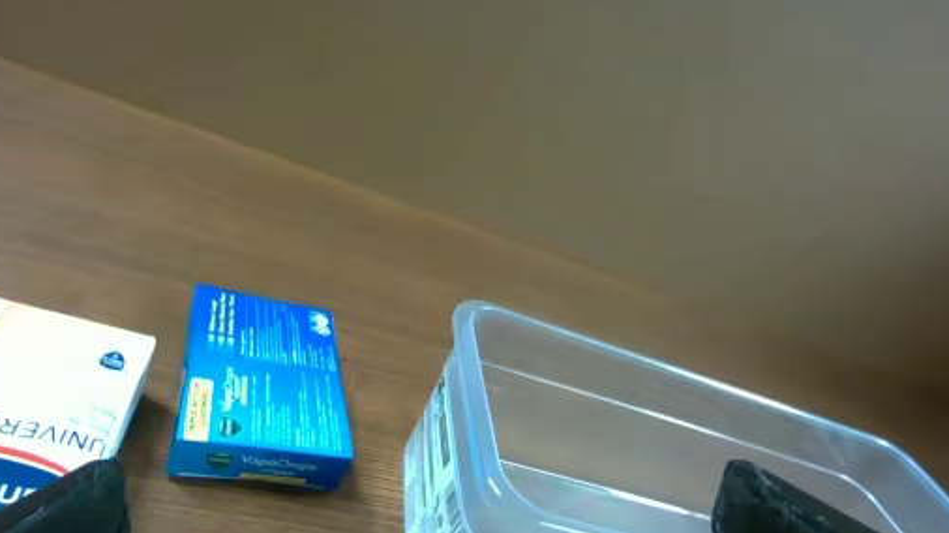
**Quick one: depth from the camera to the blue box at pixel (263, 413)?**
11.2 inches

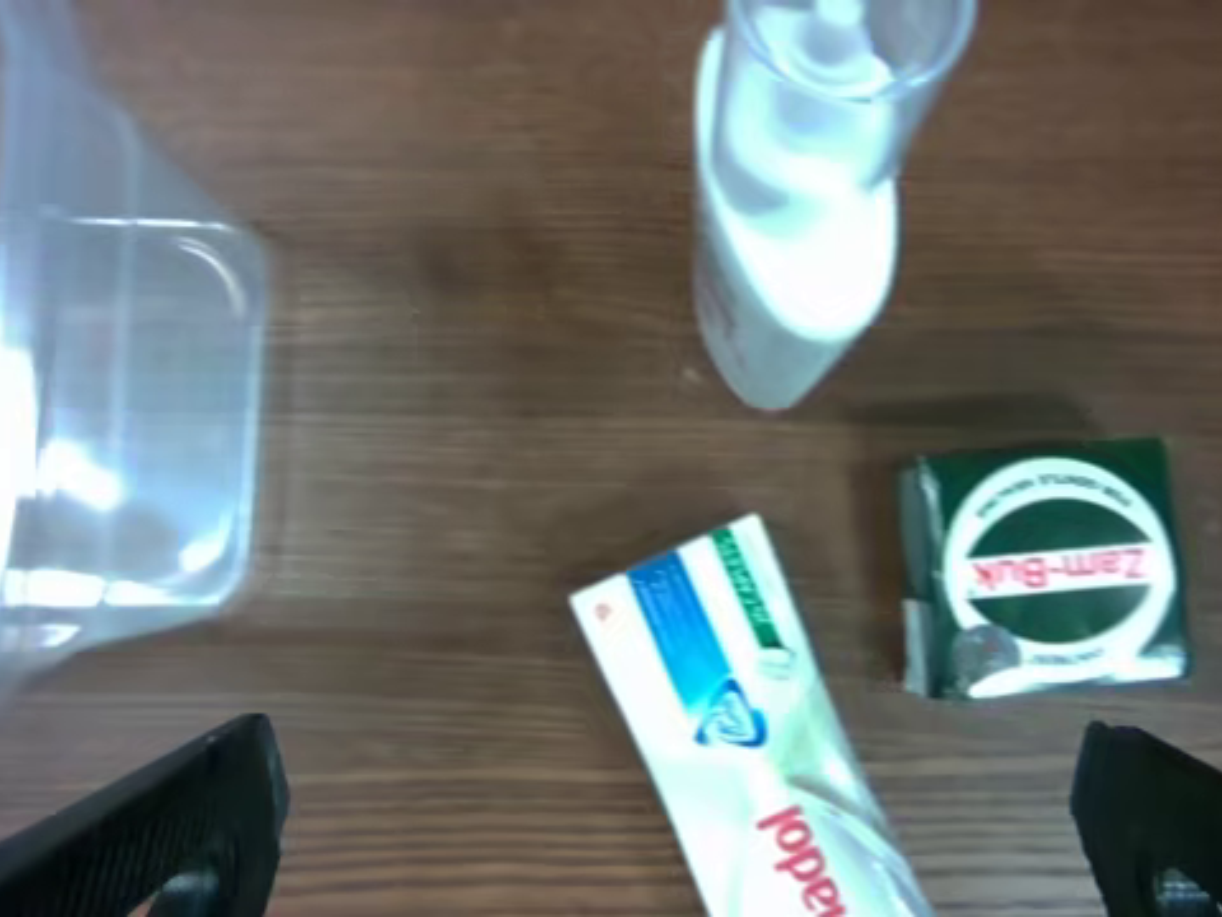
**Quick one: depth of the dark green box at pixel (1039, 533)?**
8.1 inches

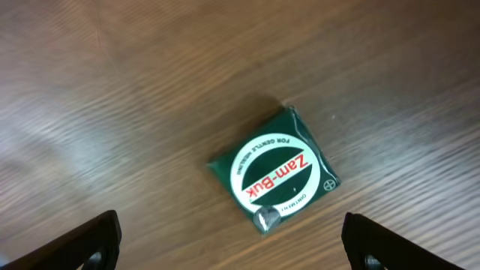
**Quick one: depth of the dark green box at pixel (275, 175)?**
6.1 inches

